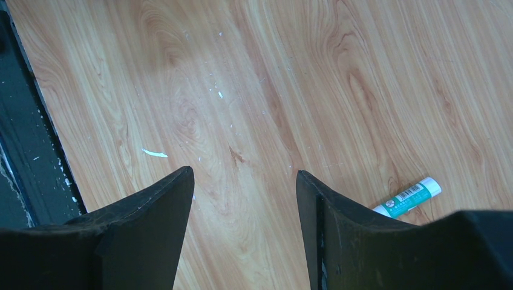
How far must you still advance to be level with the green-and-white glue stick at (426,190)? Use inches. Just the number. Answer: 2.1
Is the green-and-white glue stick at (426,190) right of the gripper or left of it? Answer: right
